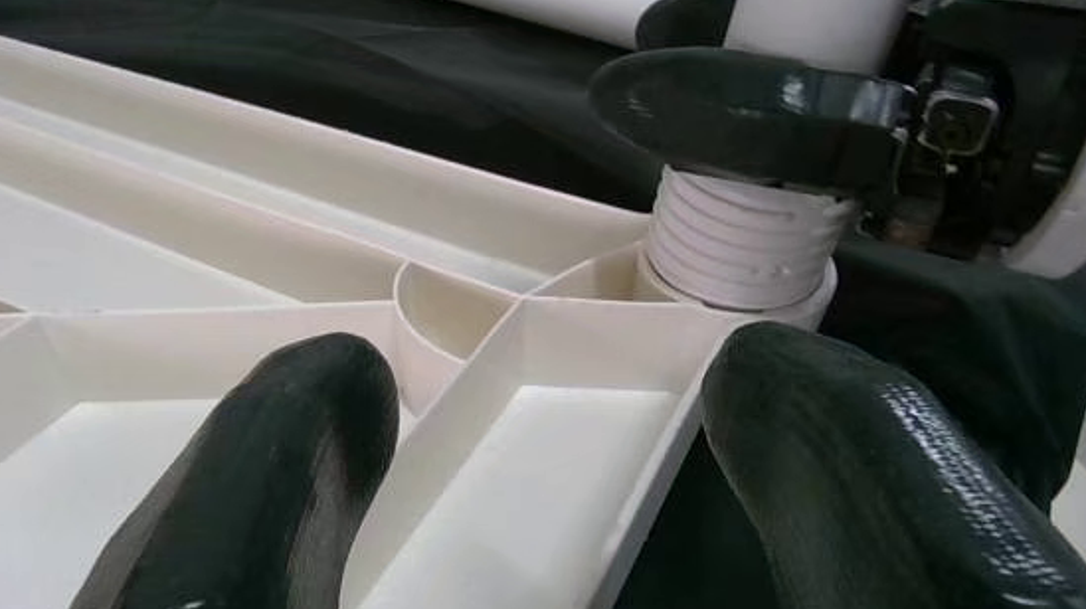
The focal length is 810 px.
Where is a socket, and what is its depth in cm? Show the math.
Position in the image: (730, 250)
Edge pixels: (650, 231), (827, 261)
Apparent size = √((827 - 650)² + (261 - 231)²) = 180 px
Actual size ≈ 4.5 cm
Distance = focal length · actual size / apparent size = 810 · 4.5 / 180 = 20.2 cm
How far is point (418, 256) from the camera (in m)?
0.25
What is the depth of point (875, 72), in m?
0.18
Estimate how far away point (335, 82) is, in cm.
32.9
